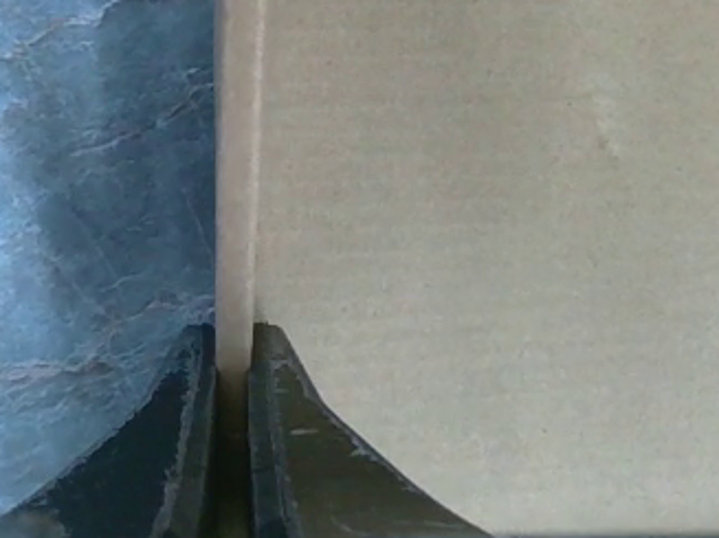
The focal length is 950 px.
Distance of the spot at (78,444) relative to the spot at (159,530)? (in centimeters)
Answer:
I get 9.4 cm.
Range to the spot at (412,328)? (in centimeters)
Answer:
That's 16.8 cm.
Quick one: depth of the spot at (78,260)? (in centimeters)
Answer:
Maybe 15.5 cm.
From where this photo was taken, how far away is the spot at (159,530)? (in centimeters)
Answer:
About 7.5 cm from the camera.
